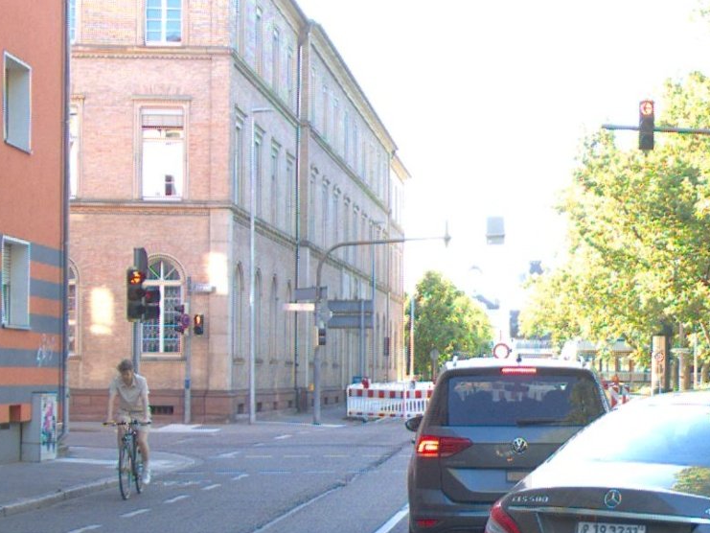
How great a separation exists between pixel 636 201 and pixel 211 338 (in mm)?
31484

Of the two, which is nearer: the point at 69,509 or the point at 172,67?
the point at 69,509

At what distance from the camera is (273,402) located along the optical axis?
51.7m

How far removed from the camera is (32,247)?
26.5 meters

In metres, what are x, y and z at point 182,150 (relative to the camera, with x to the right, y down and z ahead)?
(-4.85, -3.13, 45.75)

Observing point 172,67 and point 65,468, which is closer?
point 65,468

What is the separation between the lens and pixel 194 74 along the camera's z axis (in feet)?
150

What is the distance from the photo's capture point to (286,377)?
179 ft

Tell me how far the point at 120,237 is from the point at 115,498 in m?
25.6

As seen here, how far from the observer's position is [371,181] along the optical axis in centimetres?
7979

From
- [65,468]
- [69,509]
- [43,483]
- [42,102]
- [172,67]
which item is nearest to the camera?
[69,509]

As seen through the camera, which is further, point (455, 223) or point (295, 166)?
point (295, 166)

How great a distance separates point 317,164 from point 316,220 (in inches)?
80.1

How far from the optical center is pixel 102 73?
45916 mm

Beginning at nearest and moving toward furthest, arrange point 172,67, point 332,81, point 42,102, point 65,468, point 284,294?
point 65,468, point 42,102, point 172,67, point 284,294, point 332,81

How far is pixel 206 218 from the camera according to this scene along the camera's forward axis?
149ft

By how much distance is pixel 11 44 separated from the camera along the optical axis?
25.6m

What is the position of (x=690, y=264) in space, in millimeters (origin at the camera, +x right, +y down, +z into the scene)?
(16404, -167, 74759)

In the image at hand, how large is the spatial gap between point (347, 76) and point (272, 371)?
18.2 metres

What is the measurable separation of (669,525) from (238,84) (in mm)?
40613

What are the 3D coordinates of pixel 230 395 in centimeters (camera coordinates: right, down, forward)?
(-350, 352, 4482)

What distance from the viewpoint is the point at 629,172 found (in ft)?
230

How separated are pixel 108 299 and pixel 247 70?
7.80 m
